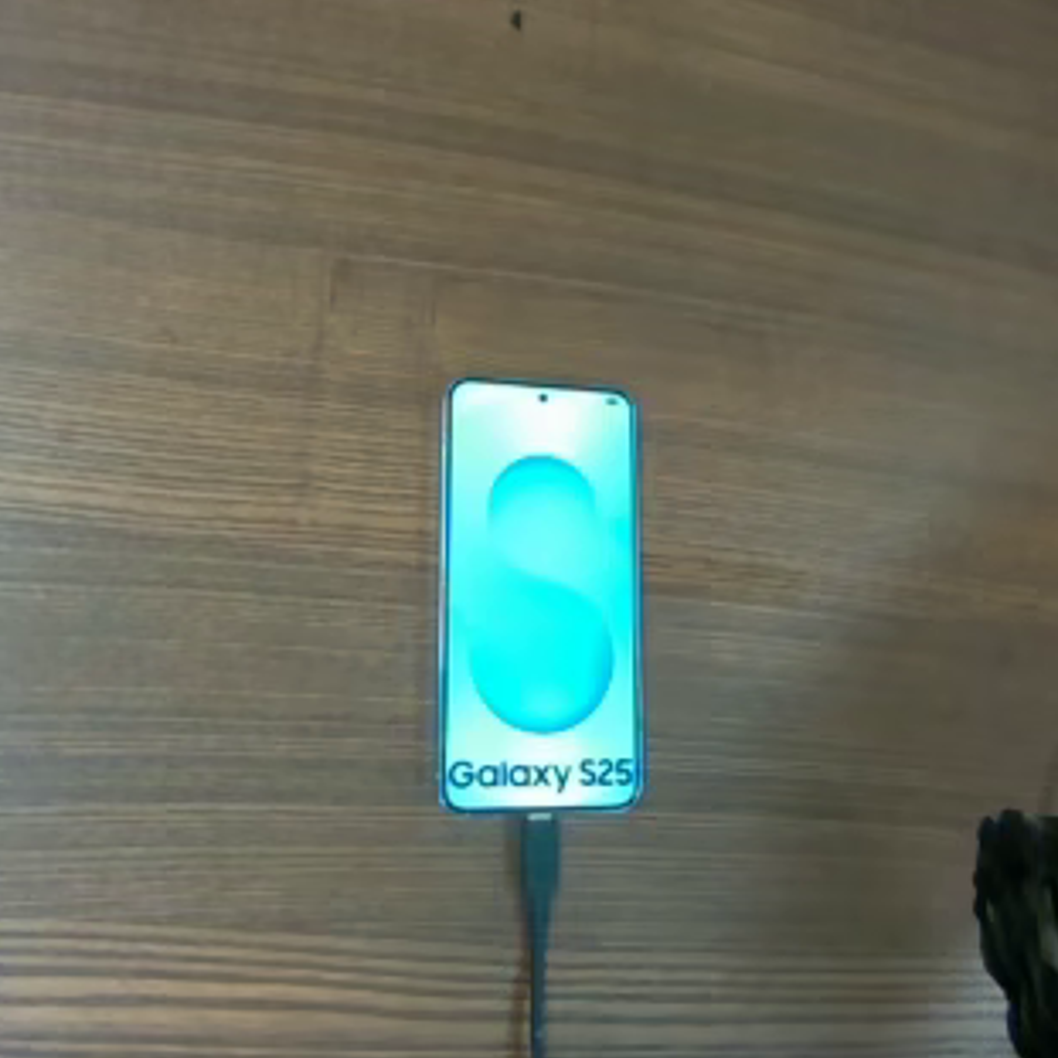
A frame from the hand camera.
how wide would u say the phone at column 542, row 580 is
Give it in centimeters. Number only.

7.0

Estimate the actual length of the phone at column 542, row 580. Give it in centimeters. Number only.

14.4

At what distance from the camera does the phone at column 542, row 580 appear, in centimeters? Number only.

38.0

